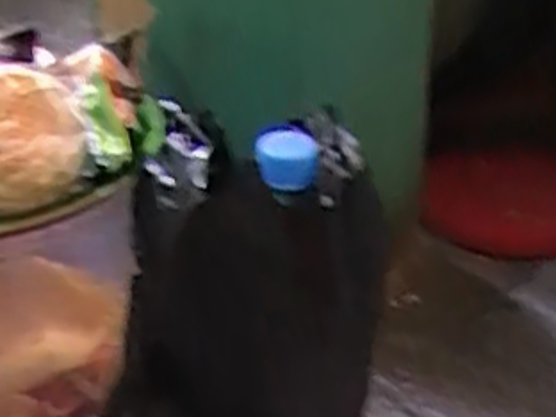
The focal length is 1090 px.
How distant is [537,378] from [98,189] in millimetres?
355

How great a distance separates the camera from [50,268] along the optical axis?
79.7 centimetres

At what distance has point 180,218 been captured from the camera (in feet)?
2.020

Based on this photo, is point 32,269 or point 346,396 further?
point 32,269

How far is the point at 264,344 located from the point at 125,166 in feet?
0.450

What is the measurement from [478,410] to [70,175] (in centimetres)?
33.8

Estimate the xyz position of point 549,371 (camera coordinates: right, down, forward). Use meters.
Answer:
(0.202, 0.121, 0.793)

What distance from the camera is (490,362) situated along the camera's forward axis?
803 mm

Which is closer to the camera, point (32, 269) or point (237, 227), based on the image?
point (237, 227)

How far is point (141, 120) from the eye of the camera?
28.79 inches

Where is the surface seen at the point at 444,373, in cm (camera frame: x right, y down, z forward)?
(12.4, 12.3, 79.8)

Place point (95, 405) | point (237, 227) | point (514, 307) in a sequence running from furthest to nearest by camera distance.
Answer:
point (514, 307)
point (95, 405)
point (237, 227)

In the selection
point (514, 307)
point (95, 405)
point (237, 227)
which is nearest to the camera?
point (237, 227)

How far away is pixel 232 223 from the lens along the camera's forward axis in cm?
59.9

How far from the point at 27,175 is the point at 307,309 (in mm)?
175

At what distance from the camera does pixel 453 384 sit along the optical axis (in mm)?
790

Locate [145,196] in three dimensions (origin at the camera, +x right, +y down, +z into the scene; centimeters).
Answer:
(-7.9, -0.6, 65.8)

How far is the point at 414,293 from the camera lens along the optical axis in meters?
0.860

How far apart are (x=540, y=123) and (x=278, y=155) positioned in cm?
68.2

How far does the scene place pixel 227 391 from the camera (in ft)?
2.265

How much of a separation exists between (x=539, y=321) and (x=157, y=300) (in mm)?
338

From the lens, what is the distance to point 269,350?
0.668 m
